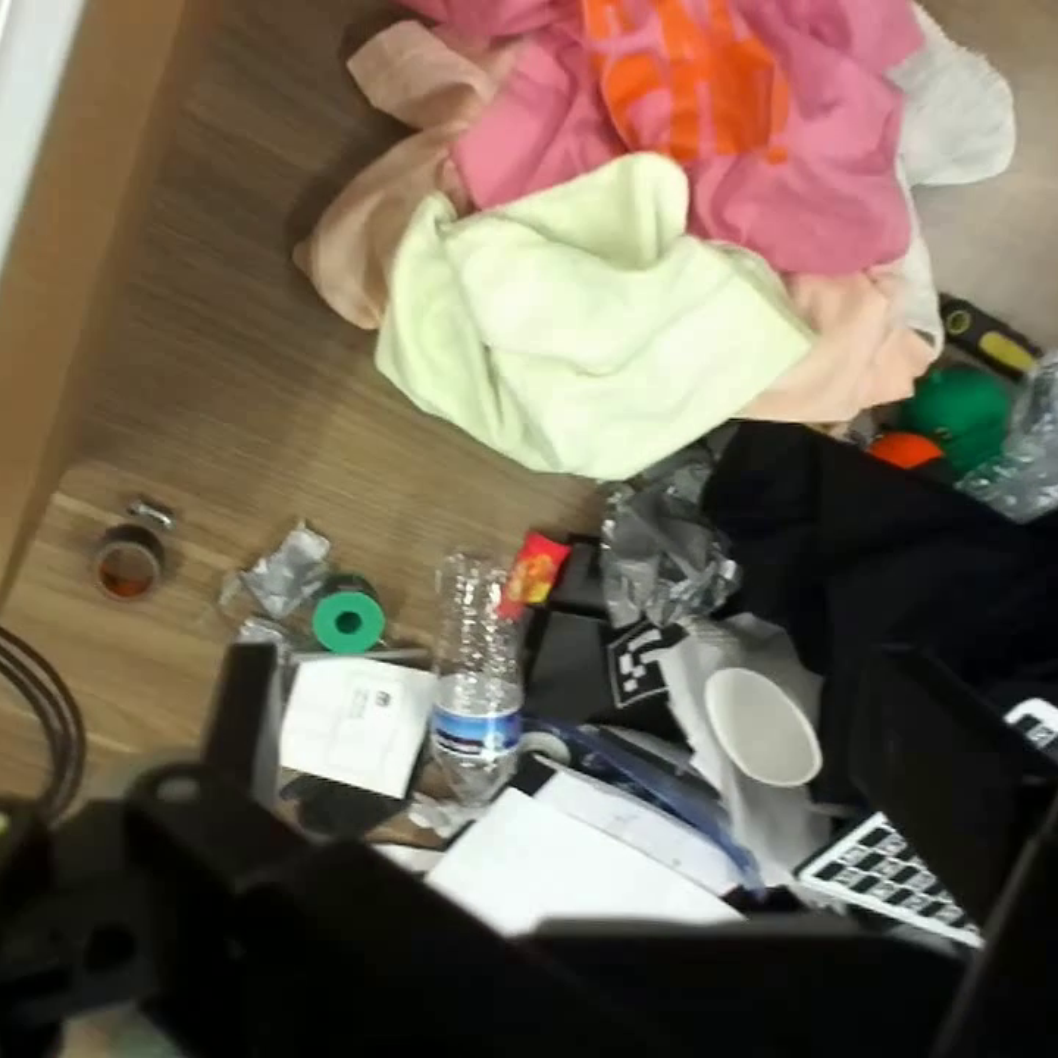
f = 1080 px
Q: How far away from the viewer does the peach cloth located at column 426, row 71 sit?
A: About 61.4 cm
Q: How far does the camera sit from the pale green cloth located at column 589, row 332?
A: About 60.3 cm
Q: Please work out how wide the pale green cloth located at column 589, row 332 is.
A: About 18.0 cm
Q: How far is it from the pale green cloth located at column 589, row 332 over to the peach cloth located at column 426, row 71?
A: About 17.7 cm
